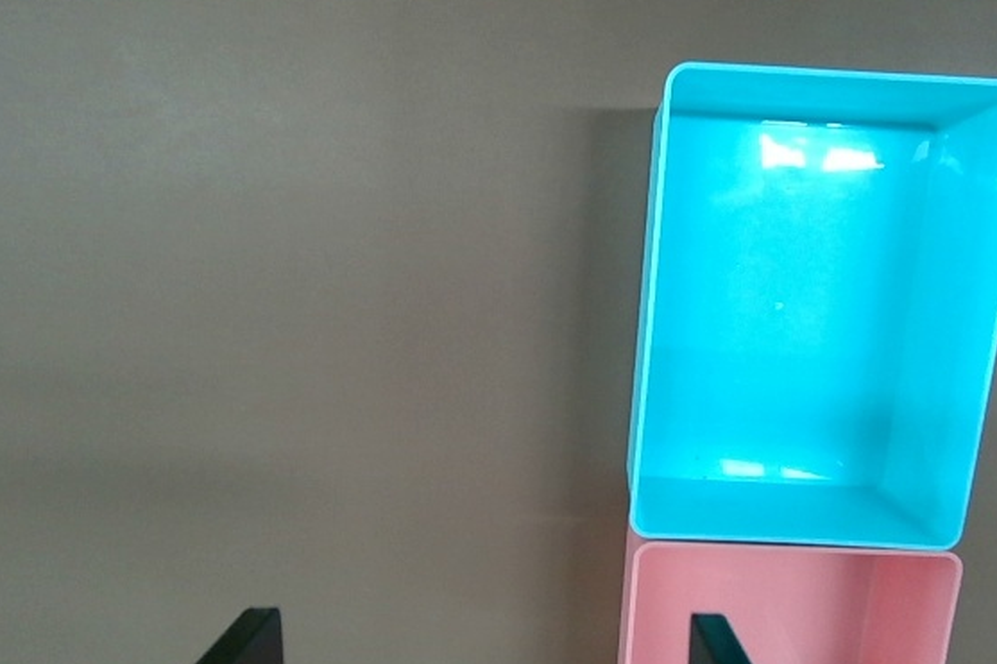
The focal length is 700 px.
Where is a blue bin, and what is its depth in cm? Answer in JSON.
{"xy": [838, 212], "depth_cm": 54.9}
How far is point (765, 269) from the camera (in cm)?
55.8
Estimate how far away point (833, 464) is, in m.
0.590
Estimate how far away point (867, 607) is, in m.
0.613
